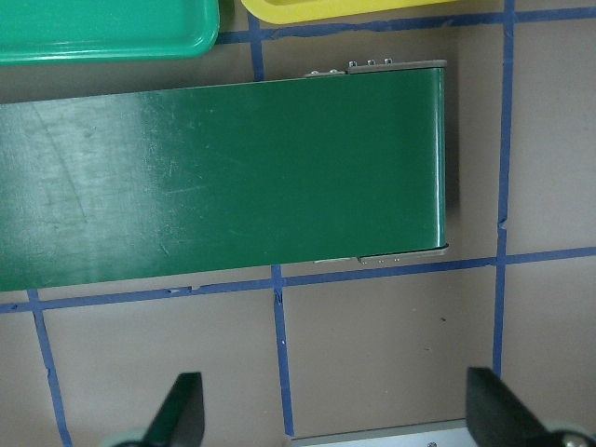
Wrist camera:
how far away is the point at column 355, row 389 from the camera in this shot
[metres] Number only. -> 0.486
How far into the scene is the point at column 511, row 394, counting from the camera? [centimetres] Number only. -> 12.5
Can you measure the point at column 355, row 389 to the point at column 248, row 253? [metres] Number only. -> 0.227
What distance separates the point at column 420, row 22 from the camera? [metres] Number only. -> 0.397
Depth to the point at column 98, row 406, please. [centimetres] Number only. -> 47.1
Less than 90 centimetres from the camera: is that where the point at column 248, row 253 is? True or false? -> True
